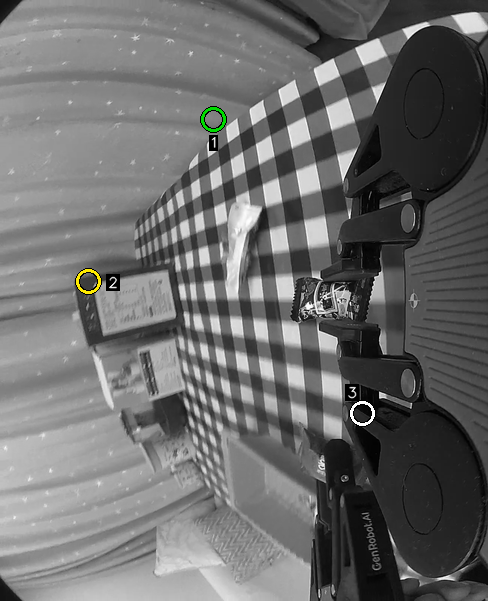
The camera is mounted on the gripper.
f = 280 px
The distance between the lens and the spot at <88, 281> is 43.8 cm.
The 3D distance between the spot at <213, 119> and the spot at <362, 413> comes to 105.3 cm.
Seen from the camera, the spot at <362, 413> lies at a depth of 7.7 cm.
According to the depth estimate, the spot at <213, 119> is 84.8 cm from the camera.
